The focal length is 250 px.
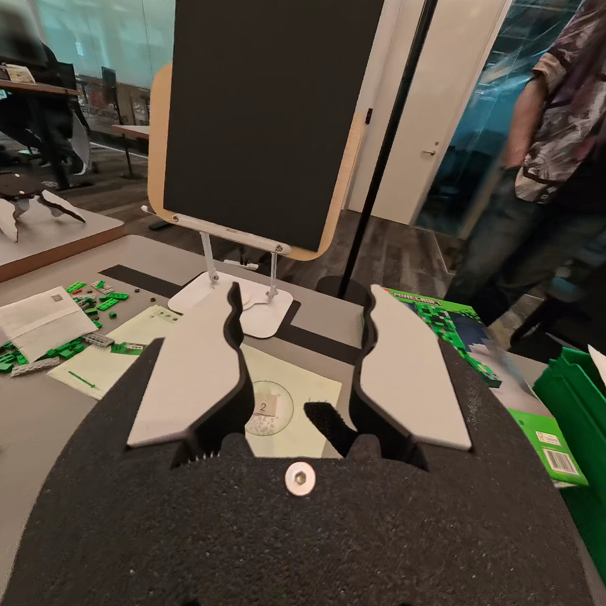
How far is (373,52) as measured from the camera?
2698 mm

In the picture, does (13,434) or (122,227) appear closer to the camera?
(13,434)

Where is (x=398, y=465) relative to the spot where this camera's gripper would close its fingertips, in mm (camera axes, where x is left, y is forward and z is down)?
(-19, -92, 42)

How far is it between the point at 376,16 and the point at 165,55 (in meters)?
4.68

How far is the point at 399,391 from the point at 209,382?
0.177ft

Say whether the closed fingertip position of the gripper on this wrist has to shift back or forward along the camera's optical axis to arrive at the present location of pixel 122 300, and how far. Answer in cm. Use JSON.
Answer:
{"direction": "forward", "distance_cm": 35.1}

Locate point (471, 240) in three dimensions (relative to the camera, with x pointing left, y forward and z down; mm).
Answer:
(-718, 1082, -268)

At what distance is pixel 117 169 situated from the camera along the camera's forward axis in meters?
3.46

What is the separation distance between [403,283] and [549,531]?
228.9 cm

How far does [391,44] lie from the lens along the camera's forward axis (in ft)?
8.72

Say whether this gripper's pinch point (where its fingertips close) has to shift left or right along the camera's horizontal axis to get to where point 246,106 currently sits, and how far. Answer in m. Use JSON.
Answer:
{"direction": "left", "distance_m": 0.084}

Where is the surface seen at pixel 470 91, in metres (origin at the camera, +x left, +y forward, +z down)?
(-1.765, 2.684, -2.238)

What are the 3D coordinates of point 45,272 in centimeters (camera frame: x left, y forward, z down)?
(52.8, 52.1, -6.2)

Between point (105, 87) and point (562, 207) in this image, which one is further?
point (105, 87)

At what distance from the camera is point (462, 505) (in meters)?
0.05

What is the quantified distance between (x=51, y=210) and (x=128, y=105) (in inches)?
187.95

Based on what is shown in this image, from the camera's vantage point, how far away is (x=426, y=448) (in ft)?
0.19

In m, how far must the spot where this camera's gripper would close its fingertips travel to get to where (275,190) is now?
0.31

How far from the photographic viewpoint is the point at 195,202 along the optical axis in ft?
1.42

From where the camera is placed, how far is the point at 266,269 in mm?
1953

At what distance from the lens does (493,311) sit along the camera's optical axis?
122.7 centimetres

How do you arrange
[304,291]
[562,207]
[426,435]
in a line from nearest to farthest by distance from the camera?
[426,435], [304,291], [562,207]

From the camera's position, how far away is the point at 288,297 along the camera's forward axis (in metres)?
0.59

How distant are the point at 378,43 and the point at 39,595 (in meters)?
3.89

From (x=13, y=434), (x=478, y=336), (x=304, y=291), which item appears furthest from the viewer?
(x=304, y=291)

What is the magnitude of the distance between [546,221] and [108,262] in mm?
1463

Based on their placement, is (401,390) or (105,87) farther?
(105,87)
